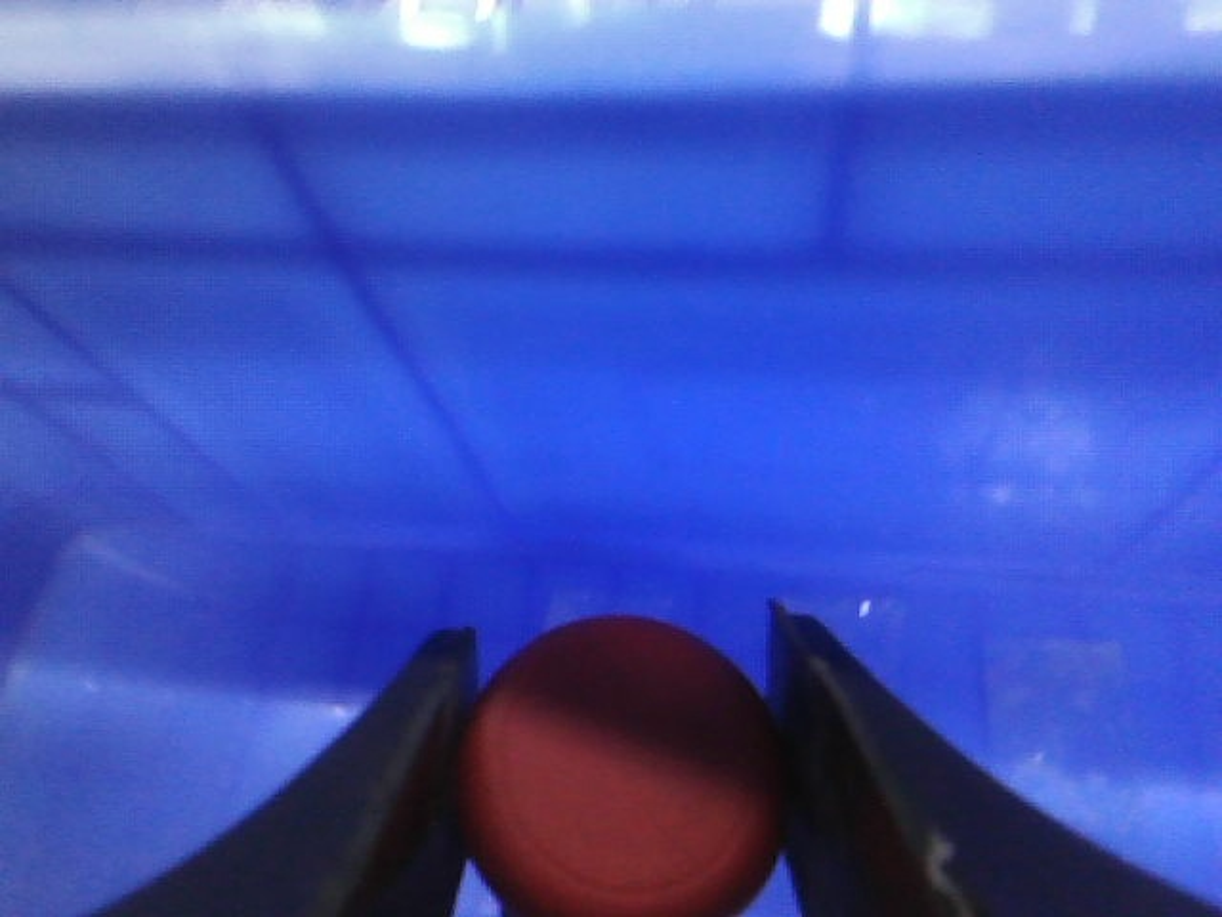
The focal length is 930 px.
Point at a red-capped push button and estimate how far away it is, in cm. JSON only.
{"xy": [621, 778], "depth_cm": 9.6}
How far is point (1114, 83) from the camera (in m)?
0.093
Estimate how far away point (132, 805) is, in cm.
22.2
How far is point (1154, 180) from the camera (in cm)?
10.3
